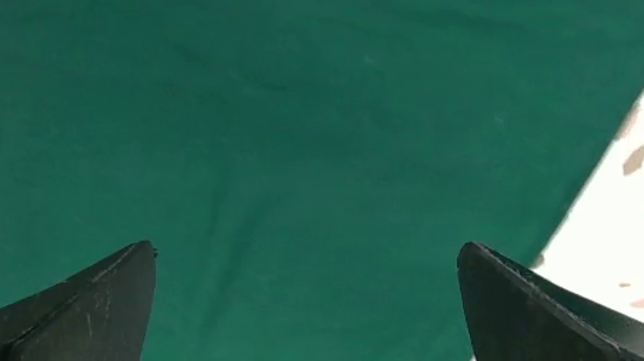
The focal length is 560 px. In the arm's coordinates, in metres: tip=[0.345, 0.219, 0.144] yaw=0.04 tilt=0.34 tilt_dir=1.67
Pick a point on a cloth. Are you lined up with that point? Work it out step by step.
Cloth: at (272, 7)
Where the gripper would land: (314, 81)
Offset right in the picture ≈ -0.019 m
Offset up in the picture ≈ 0.034 m
Picture right, in the arm's axes = (cos(yaw), sin(yaw)) = (cos(0.04), sin(0.04)) = (0.999, 0.040)
Picture up, in the arm's axes = (-sin(yaw), cos(yaw)) = (-0.040, 0.999)
Move = offset right × picture right + offset up × picture up = -0.019 × (0.999, 0.040) + 0.034 × (-0.040, 0.999) = (-0.020, 0.033) m
Goal = tip + move = (0.345, 0.219) + (-0.020, 0.033) = (0.325, 0.252) m
Length of the move = √((-0.020)² + 0.033²) = 0.039 m
Lined up (within 0.02 m)? 0.039 ≥ 0.02, so no
